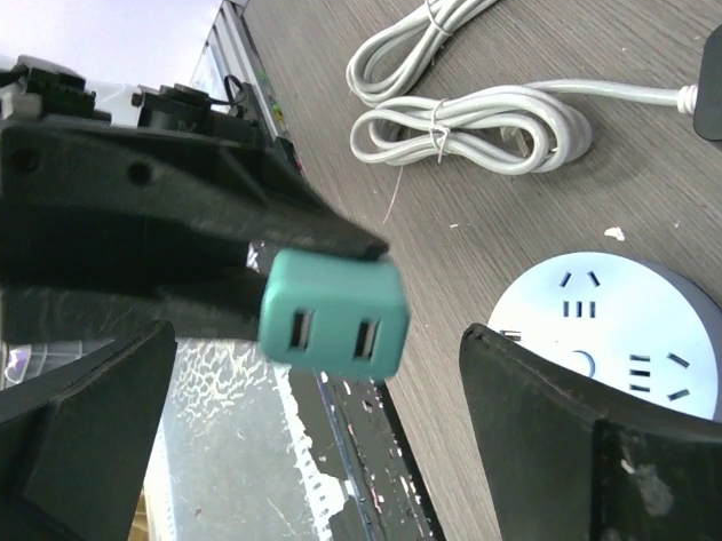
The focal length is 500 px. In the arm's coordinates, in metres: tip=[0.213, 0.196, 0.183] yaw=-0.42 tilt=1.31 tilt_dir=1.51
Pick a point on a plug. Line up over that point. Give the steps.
Plug: pixel (334, 317)
Where the gripper would land: (313, 332)
Gap right in the picture ≈ 0.020 m
Gap up in the picture ≈ 0.001 m
Picture right, in the arm's axes = (cos(yaw), sin(yaw)) = (cos(-0.42), sin(-0.42)) = (0.913, -0.408)
Picture up, in the arm's axes = (-sin(yaw), cos(yaw)) = (0.408, 0.913)
Move = gap right * picture right + gap up * picture up = 0.020 * (0.913, -0.408) + 0.001 * (0.408, 0.913) = (0.019, -0.007) m
New position = tip + move = (0.213, 0.196) + (0.019, -0.007) = (0.232, 0.189) m
Distance to move = sqrt(0.019^2 + (-0.007)^2) = 0.02025 m
Lined up before the move (within 0.02 m)? 0.02025 >= 0.02, so no
